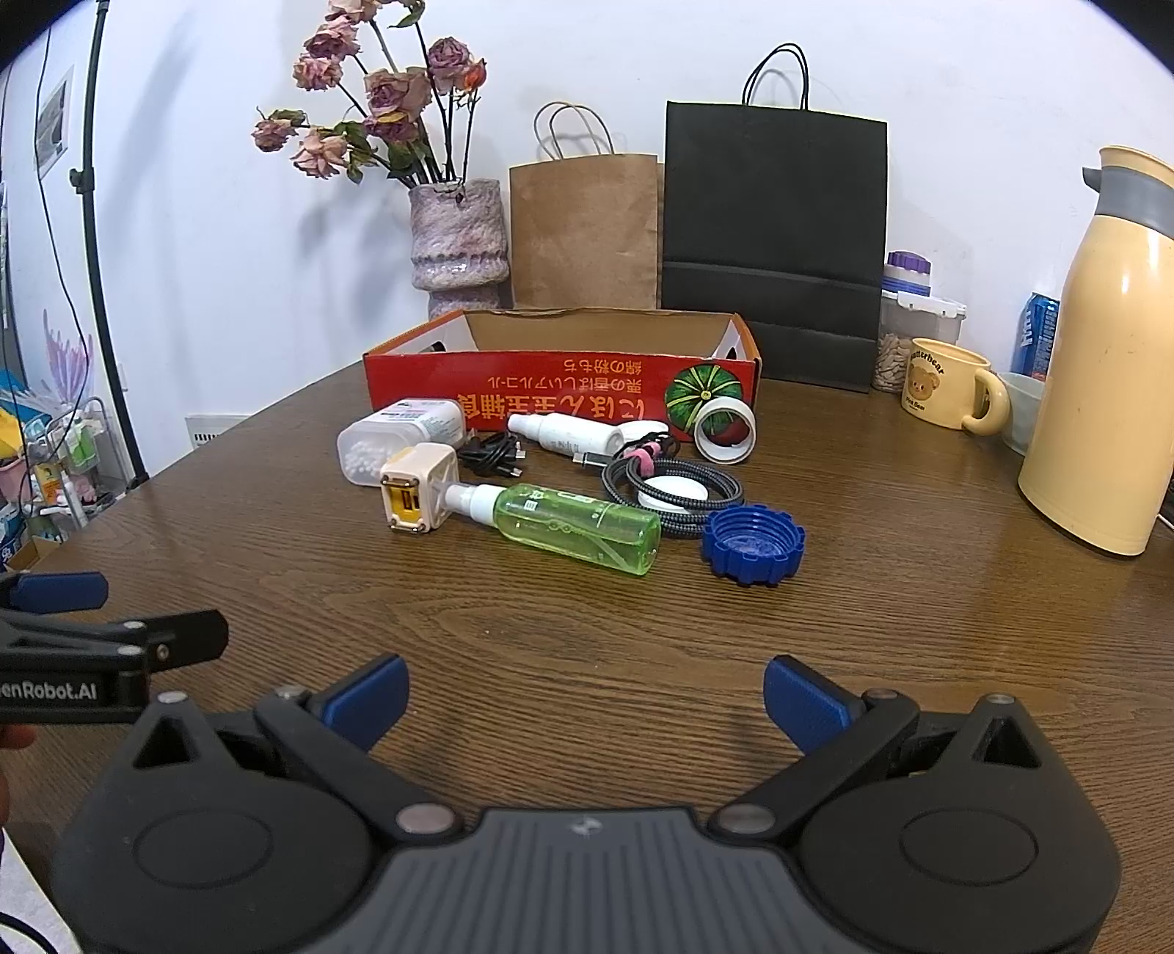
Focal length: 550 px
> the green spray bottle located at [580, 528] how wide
About 32 millimetres
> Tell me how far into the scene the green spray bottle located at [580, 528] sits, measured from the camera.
About 272 millimetres
